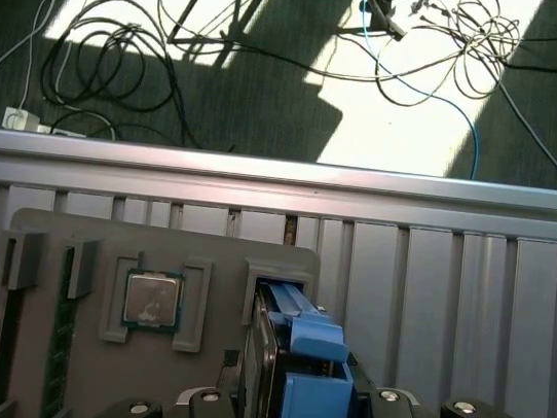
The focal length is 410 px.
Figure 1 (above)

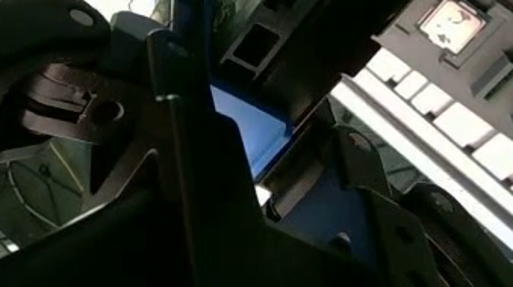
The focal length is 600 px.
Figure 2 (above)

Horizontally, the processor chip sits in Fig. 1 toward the left.
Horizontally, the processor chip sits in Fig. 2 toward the right.
